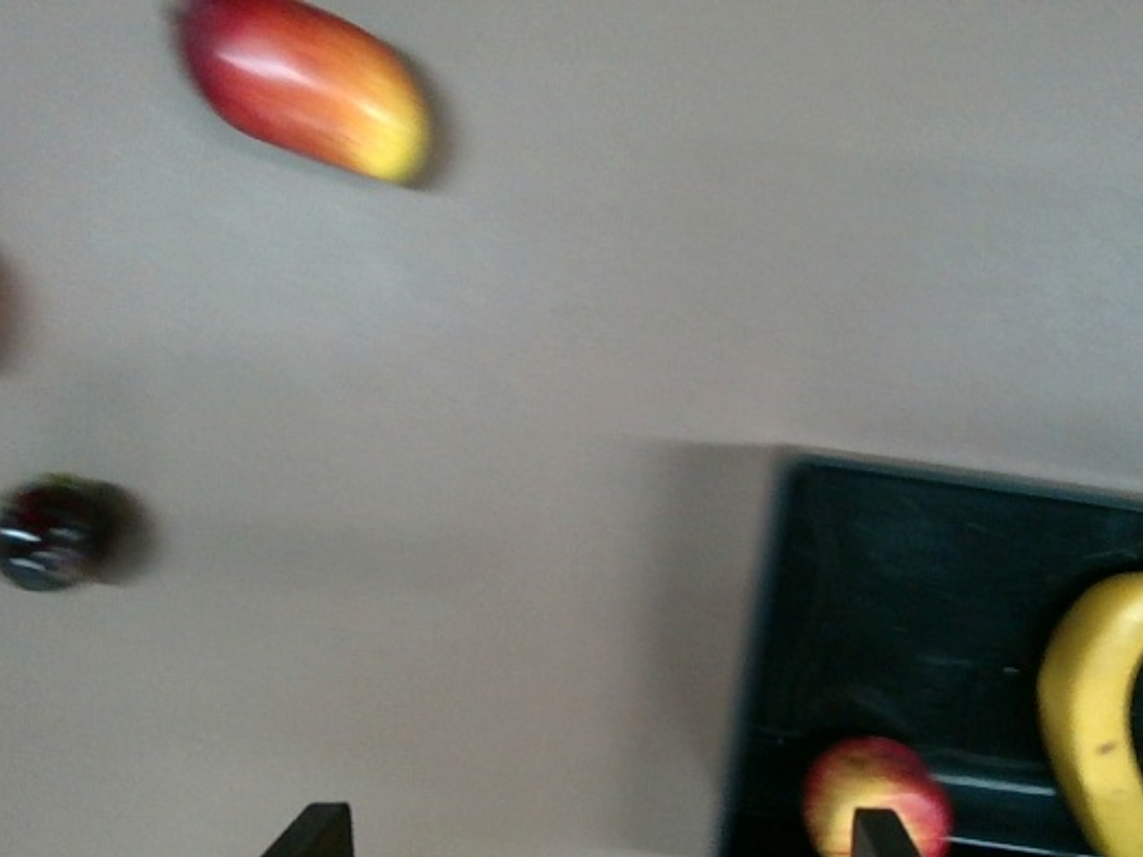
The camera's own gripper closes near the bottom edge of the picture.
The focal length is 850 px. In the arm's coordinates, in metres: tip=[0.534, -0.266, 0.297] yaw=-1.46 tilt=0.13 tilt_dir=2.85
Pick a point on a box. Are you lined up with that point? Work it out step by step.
Box: at (910, 587)
Going straight down, the gripper lands at: (665, 528)
Gap right in the picture ≈ 0.136 m
Gap up in the picture ≈ -0.035 m
Picture right, in the arm's axes = (cos(yaw), sin(yaw)) = (cos(-1.46), sin(-1.46)) = (0.111, -0.994)
Picture up, in the arm's axes = (-sin(yaw), cos(yaw)) = (0.994, 0.111)
Move = gap right × picture right + gap up × picture up = 0.136 × (0.111, -0.994) + (-0.035) × (0.994, 0.111) = (-0.020, -0.139) m
New position = tip + move = (0.534, -0.266) + (-0.020, -0.139) = (0.514, -0.405) m
Length of the move = √((-0.020)² + (-0.139)²) = 0.140 m
Lined up (within 0.02 m)? 0.140 ≥ 0.02, so no
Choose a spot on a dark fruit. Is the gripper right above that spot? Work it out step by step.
Dark fruit: at (49, 537)
Going straight down, the gripper lands at: (665, 528)
Gap right in the picture ≈ -0.320 m
Gap up in the picture ≈ 0.008 m
Picture right, in the arm's axes = (cos(yaw), sin(yaw)) = (cos(-1.46), sin(-1.46)) = (0.111, -0.994)
Picture up, in the arm's axes = (-sin(yaw), cos(yaw)) = (0.994, 0.111)
Move = gap right × picture right + gap up × picture up = -0.320 × (0.111, -0.994) + 0.008 × (0.994, 0.111) = (-0.028, 0.319) m
New position = tip + move = (0.534, -0.266) + (-0.028, 0.319) = (0.506, 0.053) m
Length of the move = √((-0.028)² + 0.319²) = 0.320 m
Lined up (within 0.02 m)? 0.320 ≥ 0.02, so no
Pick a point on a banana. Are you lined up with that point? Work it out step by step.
Banana: at (1111, 709)
Going straight down, the gripper lands at: (665, 528)
Gap right in the picture ≈ 0.234 m
Gap up in the picture ≈ -0.092 m
Picture right, in the arm's axes = (cos(yaw), sin(yaw)) = (cos(-1.46), sin(-1.46)) = (0.111, -0.994)
Picture up, in the arm's axes = (-sin(yaw), cos(yaw)) = (0.994, 0.111)
Move = gap right × picture right + gap up × picture up = 0.234 × (0.111, -0.994) + (-0.092) × (0.994, 0.111) = (-0.065, -0.243) m
New position = tip + move = (0.534, -0.266) + (-0.065, -0.243) = (0.469, -0.509) m
Length of the move = √((-0.065)² + (-0.243)²) = 0.252 m
Lined up (within 0.02 m)? 0.252 ≥ 0.02, so no
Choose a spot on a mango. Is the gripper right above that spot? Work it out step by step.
Mango: at (306, 86)
Going straight down, the gripper lands at: (665, 528)
Gap right in the picture ≈ -0.153 m
Gap up in the picture ≈ 0.215 m
Picture right, in the arm's axes = (cos(yaw), sin(yaw)) = (cos(-1.46), sin(-1.46)) = (0.111, -0.994)
Picture up, in the arm's axes = (-sin(yaw), cos(yaw)) = (0.994, 0.111)
Move = gap right × picture right + gap up × picture up = -0.153 × (0.111, -0.994) + 0.215 × (0.994, 0.111) = (0.197, 0.176) m
New position = tip + move = (0.534, -0.266) + (0.197, 0.176) = (0.731, -0.090) m
Length of the move = √(0.197² + 0.176²) = 0.264 m
Lined up (within 0.02 m)? 0.264 ≥ 0.02, so no
